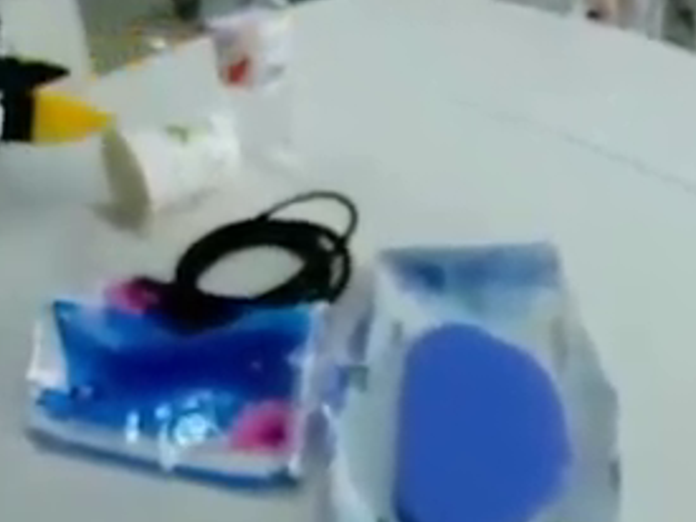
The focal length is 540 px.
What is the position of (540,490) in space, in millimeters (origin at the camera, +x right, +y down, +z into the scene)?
(80, 87, 190)

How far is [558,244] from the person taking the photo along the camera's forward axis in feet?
1.096

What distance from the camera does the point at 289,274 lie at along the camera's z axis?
12.15 inches

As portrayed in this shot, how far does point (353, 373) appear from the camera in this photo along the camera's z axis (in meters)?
0.241

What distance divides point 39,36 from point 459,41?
1665mm

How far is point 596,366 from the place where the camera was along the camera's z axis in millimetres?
231

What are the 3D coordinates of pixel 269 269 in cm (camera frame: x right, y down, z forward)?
(-4.6, 0.5, 31.3)

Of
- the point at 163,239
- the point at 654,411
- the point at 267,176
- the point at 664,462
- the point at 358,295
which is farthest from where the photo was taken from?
the point at 267,176

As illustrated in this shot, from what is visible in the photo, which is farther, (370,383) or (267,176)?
(267,176)

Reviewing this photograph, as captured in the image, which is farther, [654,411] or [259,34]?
[259,34]

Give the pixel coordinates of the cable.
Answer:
(256, 252)

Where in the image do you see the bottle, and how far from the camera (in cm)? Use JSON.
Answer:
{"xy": [251, 41], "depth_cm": 35.9}

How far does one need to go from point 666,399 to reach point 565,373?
0.068 m

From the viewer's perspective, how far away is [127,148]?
316mm

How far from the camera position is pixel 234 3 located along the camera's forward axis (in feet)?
1.145

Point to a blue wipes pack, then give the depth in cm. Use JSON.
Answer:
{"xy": [472, 439], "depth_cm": 20.9}

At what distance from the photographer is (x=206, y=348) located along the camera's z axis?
228mm

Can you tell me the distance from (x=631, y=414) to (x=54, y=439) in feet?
0.913

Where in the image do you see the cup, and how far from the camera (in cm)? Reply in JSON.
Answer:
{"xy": [170, 165], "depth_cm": 32.8}

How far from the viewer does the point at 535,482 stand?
19.2 cm

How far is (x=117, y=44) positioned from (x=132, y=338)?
13.396 ft
